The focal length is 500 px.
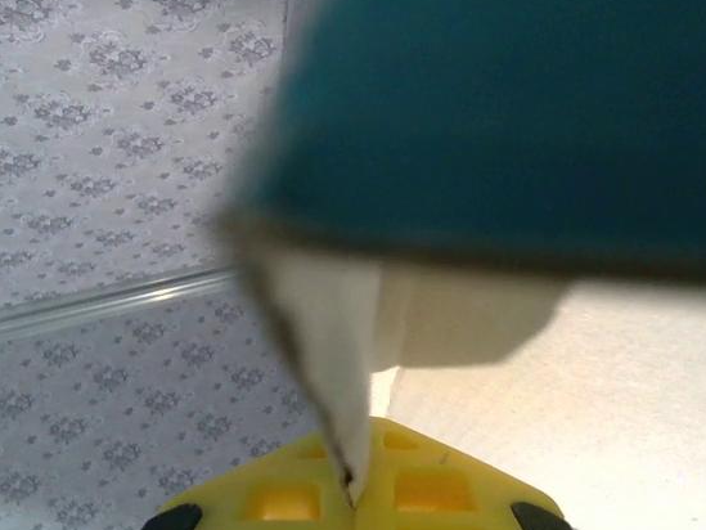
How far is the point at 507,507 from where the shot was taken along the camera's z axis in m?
0.063

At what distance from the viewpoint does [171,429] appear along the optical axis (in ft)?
2.410

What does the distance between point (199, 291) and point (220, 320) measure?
0.064 metres

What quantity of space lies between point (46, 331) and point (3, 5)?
52.2 centimetres

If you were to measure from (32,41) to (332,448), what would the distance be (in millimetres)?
497

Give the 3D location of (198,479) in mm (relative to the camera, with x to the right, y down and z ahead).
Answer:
(-218, 303, 708)

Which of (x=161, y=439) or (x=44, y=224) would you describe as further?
(x=161, y=439)

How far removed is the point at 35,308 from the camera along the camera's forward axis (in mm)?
757

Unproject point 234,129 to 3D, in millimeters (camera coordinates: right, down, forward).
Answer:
(-142, -163, 598)

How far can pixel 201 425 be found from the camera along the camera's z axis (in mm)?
744

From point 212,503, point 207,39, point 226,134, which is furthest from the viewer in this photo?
point 226,134

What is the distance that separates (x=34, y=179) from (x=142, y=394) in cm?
35.2

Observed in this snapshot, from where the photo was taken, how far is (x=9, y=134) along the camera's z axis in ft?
1.631

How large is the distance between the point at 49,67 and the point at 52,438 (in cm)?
51.3

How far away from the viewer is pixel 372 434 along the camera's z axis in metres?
0.085

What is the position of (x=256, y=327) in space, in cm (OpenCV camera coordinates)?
(-16.0, 10.3, 83.4)

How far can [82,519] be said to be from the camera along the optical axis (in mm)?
661

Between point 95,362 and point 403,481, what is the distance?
80.6 cm

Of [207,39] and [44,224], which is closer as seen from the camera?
[207,39]

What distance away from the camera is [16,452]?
2.251 ft

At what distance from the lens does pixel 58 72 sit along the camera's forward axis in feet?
1.509

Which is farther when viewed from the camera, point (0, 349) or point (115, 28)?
point (0, 349)

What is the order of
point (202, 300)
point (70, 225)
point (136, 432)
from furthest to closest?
point (202, 300) > point (136, 432) > point (70, 225)
